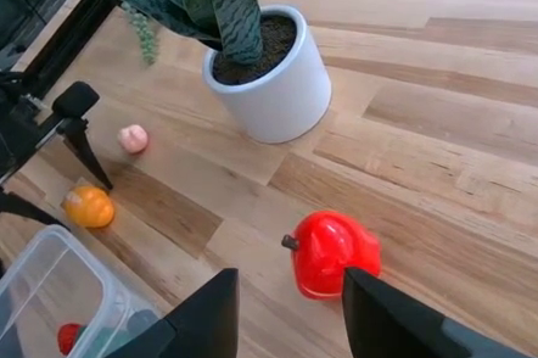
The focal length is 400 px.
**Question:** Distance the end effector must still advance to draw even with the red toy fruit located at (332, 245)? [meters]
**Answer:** Around 0.129 metres.

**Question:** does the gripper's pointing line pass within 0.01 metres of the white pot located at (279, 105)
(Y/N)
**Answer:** N.

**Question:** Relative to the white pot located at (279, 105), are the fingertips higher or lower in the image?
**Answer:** Lower.

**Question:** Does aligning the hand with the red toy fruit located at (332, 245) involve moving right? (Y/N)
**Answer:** Y.

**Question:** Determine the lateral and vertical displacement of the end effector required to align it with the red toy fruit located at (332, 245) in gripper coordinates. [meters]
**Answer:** Right by 0.036 metres / down by 0.047 metres.

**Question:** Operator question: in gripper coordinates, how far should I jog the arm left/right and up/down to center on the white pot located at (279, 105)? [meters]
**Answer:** Right by 0.007 metres / up by 0.028 metres.

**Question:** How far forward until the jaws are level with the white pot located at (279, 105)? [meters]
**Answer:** Around 0.239 metres.

